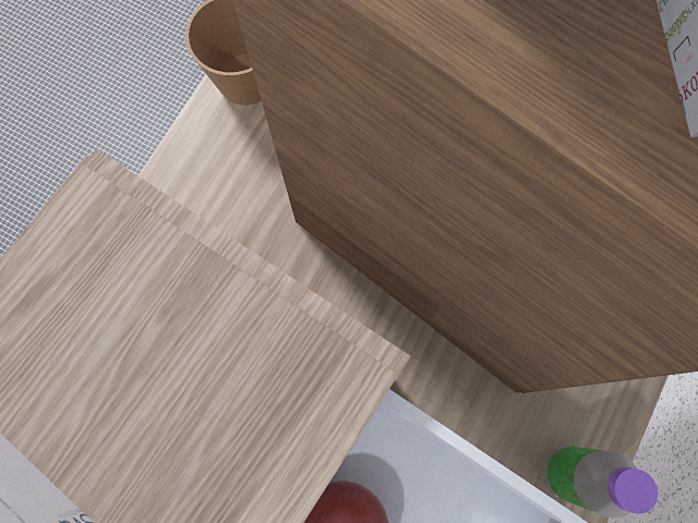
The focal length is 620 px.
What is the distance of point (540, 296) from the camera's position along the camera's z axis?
0.34 meters

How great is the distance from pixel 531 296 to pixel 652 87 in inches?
5.99

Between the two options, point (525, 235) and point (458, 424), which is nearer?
point (525, 235)

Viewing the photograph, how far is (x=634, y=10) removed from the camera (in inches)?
8.94

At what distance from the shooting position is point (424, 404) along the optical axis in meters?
0.58

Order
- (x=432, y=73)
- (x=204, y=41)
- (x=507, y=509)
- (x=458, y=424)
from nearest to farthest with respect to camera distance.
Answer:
(x=432, y=73)
(x=507, y=509)
(x=458, y=424)
(x=204, y=41)

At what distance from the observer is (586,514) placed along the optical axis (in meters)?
0.56

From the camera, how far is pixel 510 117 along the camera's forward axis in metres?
0.22

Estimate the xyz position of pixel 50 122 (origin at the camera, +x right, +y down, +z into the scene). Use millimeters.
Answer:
(-796, -371, 1660)

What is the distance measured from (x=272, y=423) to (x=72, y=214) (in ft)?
0.65

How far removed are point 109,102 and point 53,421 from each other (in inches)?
57.44

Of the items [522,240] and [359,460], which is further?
[359,460]

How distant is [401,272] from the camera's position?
50.5cm

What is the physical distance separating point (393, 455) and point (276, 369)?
0.13 m

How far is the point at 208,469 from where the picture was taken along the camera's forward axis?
386 millimetres

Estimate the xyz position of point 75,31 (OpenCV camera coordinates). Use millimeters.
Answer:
(-758, -640, 1726)

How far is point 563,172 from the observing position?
223 mm
